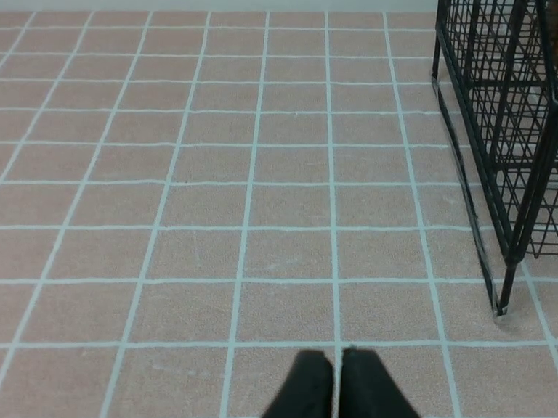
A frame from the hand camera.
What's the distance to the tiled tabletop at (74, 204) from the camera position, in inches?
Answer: ~15.0 in.
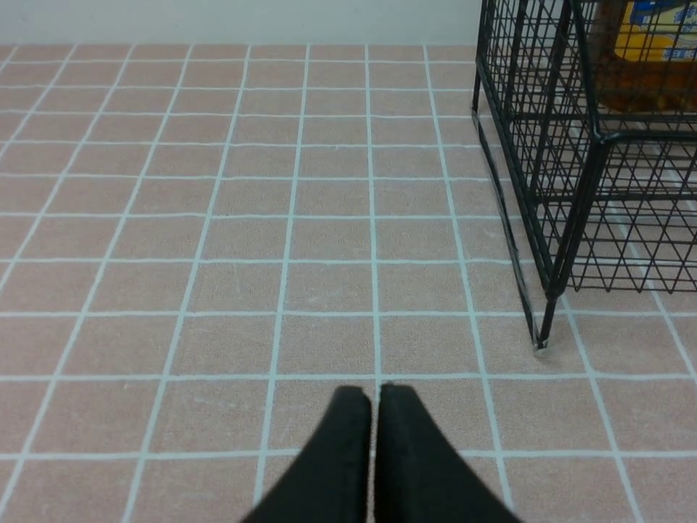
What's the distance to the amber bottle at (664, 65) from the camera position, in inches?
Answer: ~15.0 in.
